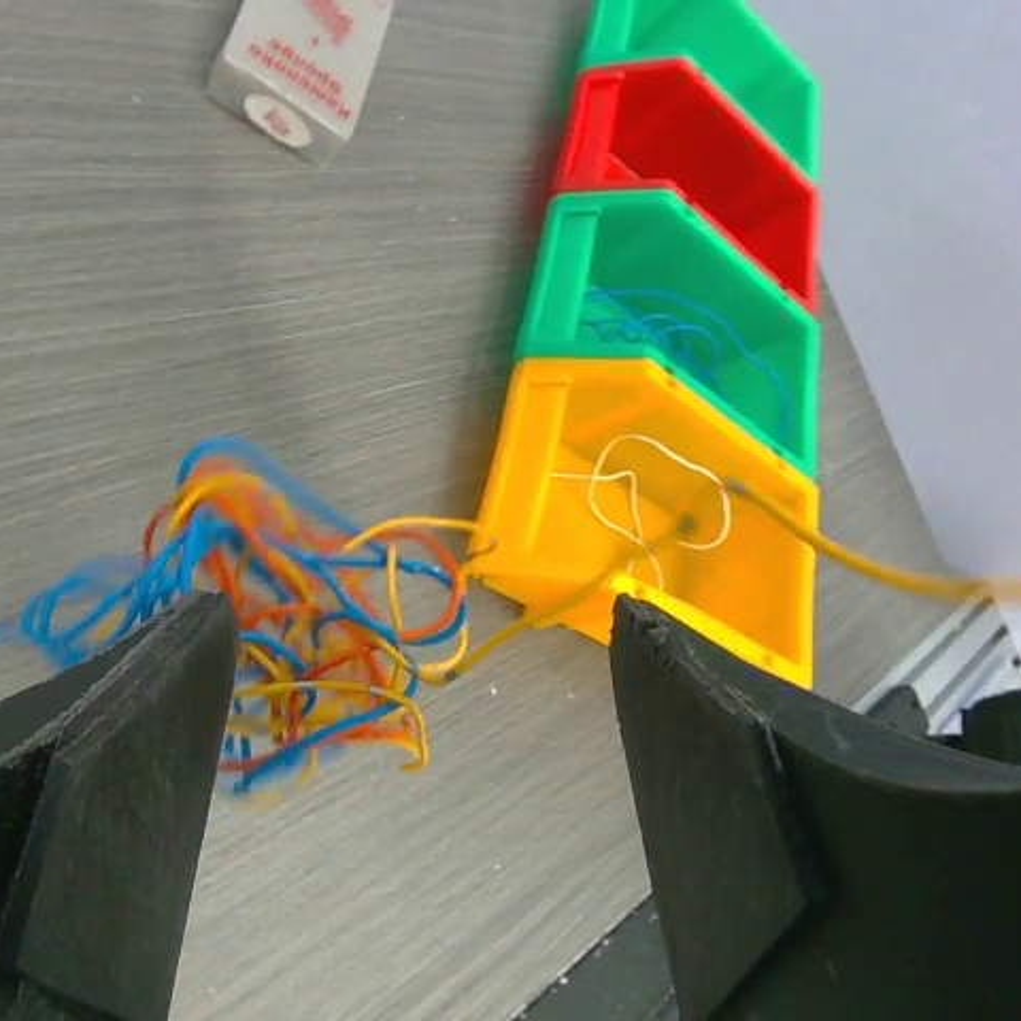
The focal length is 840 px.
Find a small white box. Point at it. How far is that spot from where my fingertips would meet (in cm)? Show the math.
Where the fingertips would meet: pixel (421, 617), depth ≈ 14.9 cm
Small white box: pixel (307, 64), depth ≈ 39.9 cm
Forward = object depth − fingertip depth = 39.9 − 14.9 = 25.0 cm
Right of the fingertips ≈ -6.1 cm
Down from the fingertips ≈ -23.5 cm
Total distance = √(forward² + right² + down²) = √(25.0² + (-6.1)² + (-23.5)²) = 34.8 cm
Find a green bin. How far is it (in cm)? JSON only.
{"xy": [662, 279], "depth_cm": 50.1}
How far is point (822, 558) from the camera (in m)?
0.60
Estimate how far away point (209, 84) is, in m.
0.39
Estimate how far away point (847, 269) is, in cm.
74.8
